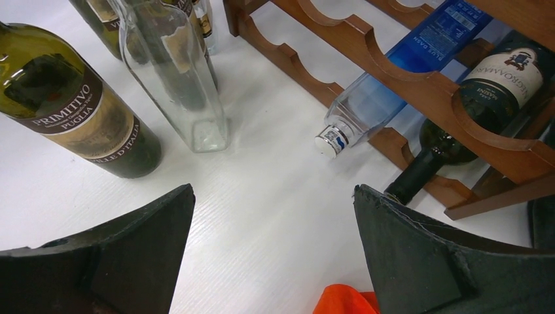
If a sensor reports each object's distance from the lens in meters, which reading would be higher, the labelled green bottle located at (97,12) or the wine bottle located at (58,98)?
the labelled green bottle
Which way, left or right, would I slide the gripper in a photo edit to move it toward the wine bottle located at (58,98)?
left
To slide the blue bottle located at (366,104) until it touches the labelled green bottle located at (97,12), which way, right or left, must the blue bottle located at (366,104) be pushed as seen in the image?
left
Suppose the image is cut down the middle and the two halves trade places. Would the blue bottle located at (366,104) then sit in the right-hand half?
no
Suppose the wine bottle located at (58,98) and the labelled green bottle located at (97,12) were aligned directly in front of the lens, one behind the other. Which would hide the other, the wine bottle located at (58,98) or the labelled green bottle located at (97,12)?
the wine bottle
